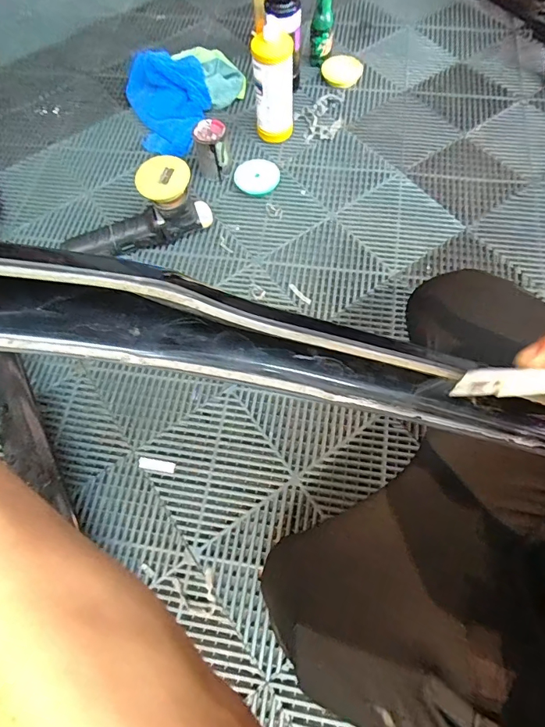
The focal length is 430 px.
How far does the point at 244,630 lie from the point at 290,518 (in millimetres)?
168

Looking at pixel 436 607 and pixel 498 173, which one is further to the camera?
pixel 498 173

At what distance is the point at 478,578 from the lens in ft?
1.316

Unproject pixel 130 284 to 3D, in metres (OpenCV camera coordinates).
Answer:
(-0.076, -0.042, 0.231)

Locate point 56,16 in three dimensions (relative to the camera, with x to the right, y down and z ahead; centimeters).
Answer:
(-64.9, -104.4, 130.5)

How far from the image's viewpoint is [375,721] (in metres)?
0.400

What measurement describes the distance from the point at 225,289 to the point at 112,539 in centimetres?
48.4

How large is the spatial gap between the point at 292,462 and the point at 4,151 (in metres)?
1.002

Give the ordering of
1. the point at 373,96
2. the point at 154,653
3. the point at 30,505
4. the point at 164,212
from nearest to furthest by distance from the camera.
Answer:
1. the point at 154,653
2. the point at 30,505
3. the point at 164,212
4. the point at 373,96

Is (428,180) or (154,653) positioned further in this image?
(428,180)

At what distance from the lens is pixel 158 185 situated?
791mm

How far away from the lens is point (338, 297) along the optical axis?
0.847 m

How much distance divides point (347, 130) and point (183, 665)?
1086 mm

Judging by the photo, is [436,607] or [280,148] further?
[280,148]

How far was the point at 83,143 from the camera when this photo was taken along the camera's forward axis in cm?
104.4

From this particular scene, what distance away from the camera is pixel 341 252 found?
888 millimetres

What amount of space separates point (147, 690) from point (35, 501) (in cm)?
10.8

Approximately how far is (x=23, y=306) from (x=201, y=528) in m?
0.527

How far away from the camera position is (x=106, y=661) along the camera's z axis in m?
0.184

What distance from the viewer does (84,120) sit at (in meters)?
1.077

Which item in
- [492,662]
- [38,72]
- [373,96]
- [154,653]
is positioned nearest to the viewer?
[154,653]

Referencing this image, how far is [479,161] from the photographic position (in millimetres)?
963

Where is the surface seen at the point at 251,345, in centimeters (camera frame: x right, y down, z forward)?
(-1.4, -1.1, 27.4)
